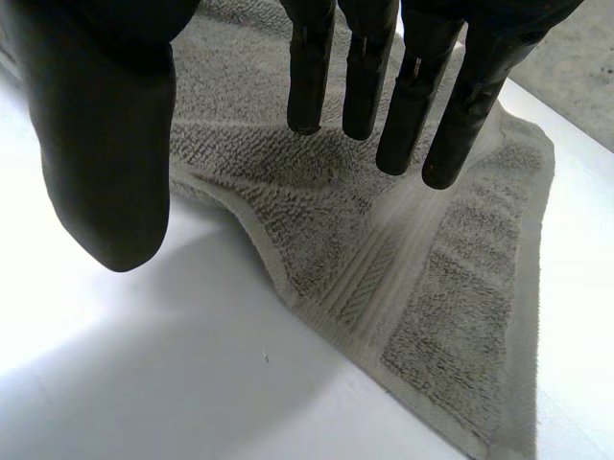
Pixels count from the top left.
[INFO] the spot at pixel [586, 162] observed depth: 0.48 m
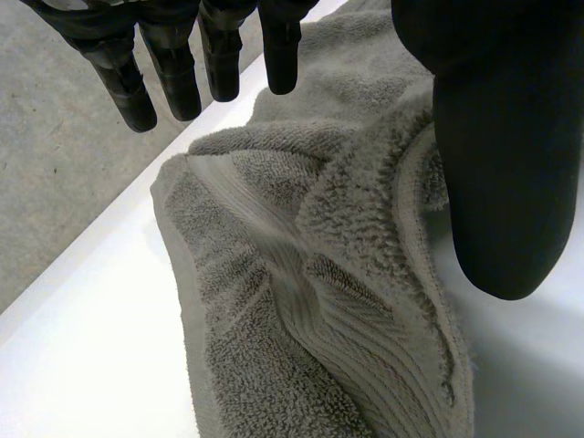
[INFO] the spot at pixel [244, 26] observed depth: 0.71 m
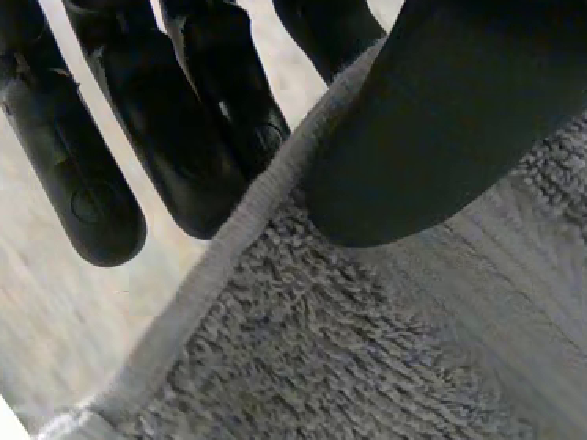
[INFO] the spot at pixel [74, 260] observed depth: 0.70 m
